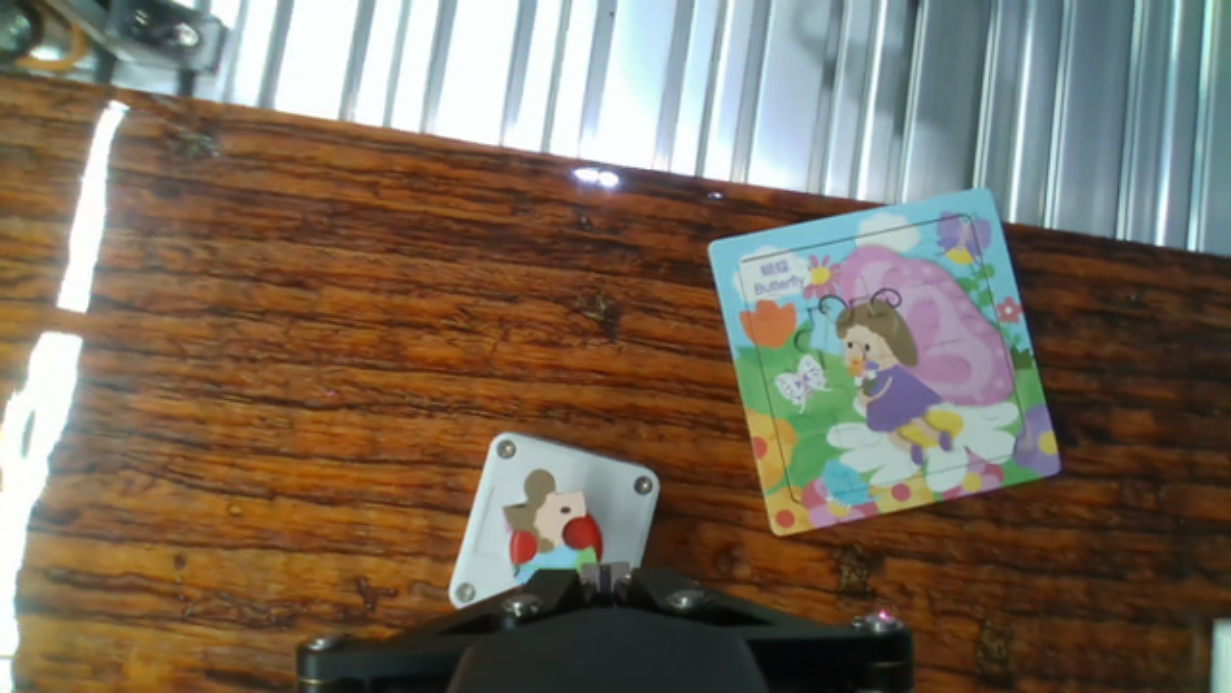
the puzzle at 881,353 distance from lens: 0.432 m
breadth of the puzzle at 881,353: 0.147 m
